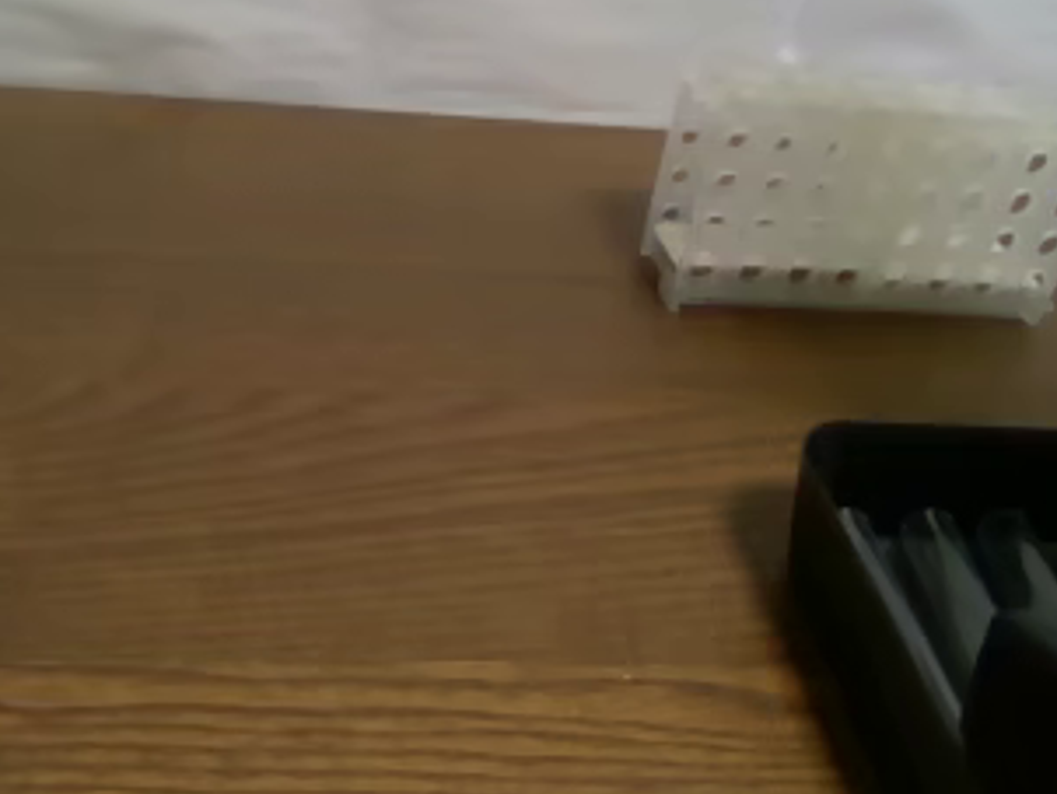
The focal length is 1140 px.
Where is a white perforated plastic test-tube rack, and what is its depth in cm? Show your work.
Position in the image: (876, 194)
Edges: (872, 310), (881, 83)
Apparent span = sqrt((881 - 872)**2 + (310 - 83)**2) = 227 px
Actual span ~ 10.0 cm
Distance from the camera = focal length * actual span / apparent span = 1140 * 10.0 / 227 = 50.2 cm
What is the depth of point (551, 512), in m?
0.37
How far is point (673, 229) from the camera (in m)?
0.48
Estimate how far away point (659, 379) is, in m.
0.44
